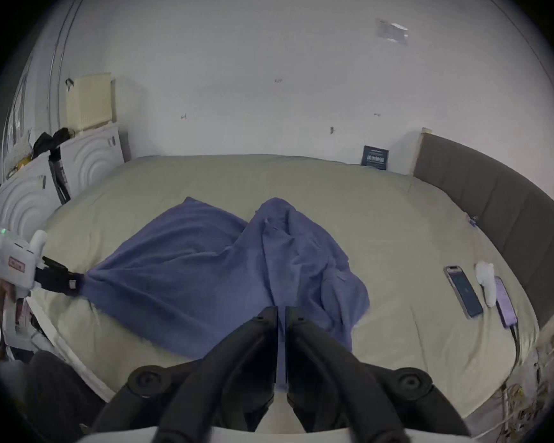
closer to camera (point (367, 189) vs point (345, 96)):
point (367, 189)
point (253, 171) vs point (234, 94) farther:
point (234, 94)
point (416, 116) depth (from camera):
813 mm
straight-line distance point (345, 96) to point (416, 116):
499 mm
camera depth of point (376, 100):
828 mm
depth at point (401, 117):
846 mm
